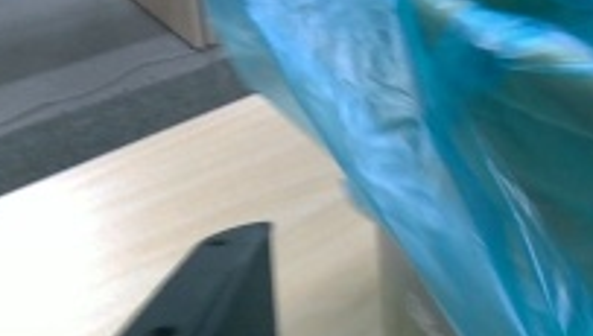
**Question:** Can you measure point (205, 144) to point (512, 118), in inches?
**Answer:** 12.5 in.

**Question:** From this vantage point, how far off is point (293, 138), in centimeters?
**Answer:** 41.4 cm.

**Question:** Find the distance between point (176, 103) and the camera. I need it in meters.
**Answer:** 1.606 m.

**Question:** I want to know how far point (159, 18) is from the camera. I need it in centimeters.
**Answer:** 192.7 cm.

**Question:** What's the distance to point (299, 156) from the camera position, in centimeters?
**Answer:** 40.0 cm.

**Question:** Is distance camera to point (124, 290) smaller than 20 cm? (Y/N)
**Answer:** N.

